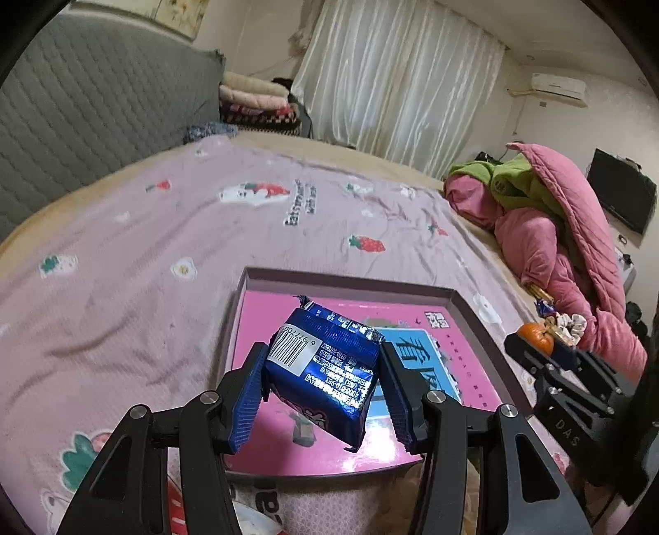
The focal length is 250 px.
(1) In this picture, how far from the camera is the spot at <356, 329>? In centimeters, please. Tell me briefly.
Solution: The spot at <356, 329> has a depth from the camera of 11.8 centimeters.
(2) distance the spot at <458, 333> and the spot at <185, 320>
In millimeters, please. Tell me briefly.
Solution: The spot at <458, 333> and the spot at <185, 320> are 337 millimeters apart.
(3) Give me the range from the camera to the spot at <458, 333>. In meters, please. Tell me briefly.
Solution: The distance from the camera to the spot at <458, 333> is 0.310 meters.
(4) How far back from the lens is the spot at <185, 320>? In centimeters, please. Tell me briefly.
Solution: Seen from the camera, the spot at <185, 320> lies at a depth of 23.4 centimeters.
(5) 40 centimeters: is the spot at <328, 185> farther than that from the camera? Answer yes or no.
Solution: yes
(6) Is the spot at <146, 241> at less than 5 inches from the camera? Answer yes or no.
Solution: no
